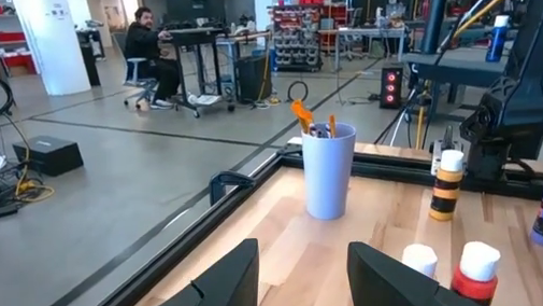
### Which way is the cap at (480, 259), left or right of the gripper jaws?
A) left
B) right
B) right

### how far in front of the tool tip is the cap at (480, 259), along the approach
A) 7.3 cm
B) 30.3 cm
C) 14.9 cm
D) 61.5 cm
C) 14.9 cm

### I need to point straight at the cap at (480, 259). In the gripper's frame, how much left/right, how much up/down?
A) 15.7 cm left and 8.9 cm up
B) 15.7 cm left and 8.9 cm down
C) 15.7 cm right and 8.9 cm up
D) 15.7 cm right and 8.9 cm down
D) 15.7 cm right and 8.9 cm down

